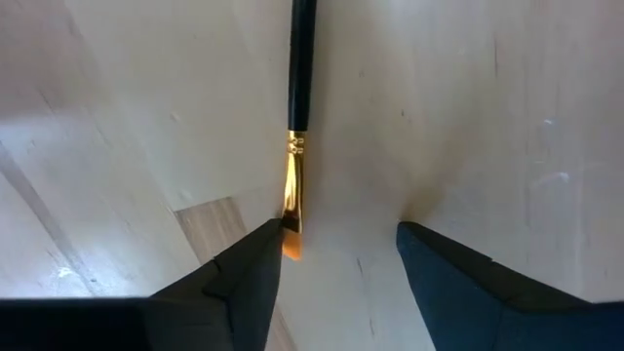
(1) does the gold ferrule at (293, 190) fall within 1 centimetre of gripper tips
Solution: No
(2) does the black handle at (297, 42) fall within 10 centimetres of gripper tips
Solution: Yes
